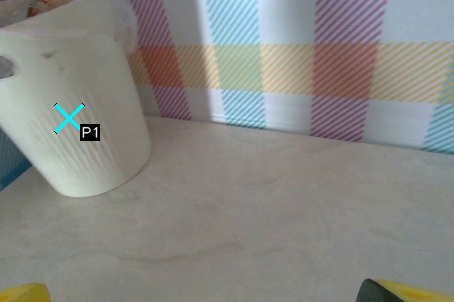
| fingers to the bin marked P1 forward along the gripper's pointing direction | 355 mm |
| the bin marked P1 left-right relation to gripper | Left |
